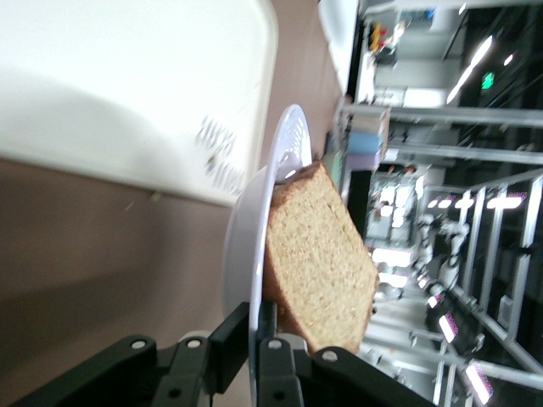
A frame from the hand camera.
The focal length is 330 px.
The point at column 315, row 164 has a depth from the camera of 25.8 cm.
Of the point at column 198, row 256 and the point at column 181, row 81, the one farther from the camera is the point at column 198, row 256.
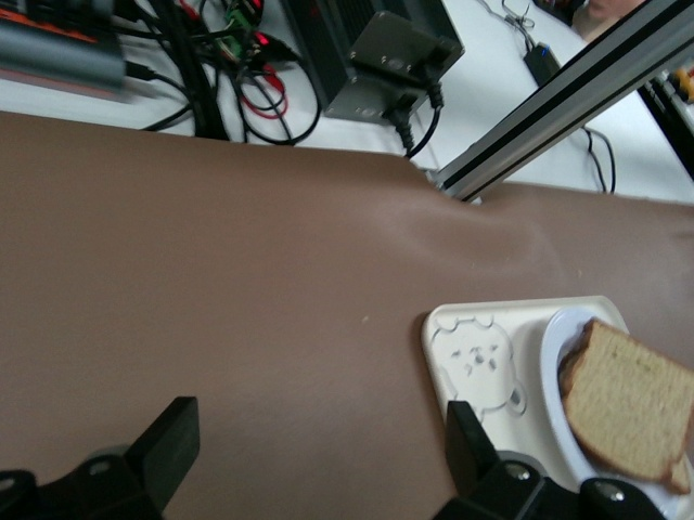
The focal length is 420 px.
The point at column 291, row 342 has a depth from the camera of 30.6 cm.
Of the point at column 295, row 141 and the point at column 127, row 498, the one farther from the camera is the point at column 295, row 141.
